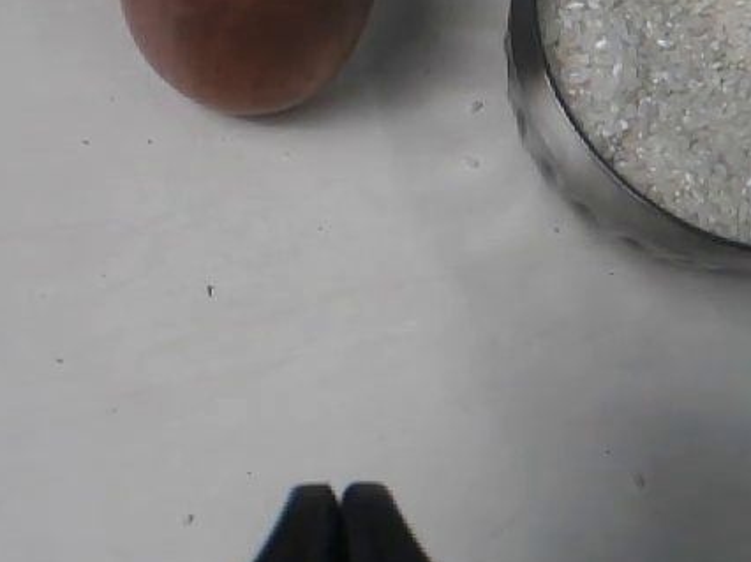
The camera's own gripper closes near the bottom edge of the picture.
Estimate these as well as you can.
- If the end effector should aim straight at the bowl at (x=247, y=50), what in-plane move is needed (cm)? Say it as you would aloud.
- left two centimetres, up six centimetres
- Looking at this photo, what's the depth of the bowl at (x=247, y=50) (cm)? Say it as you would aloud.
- twenty-three centimetres
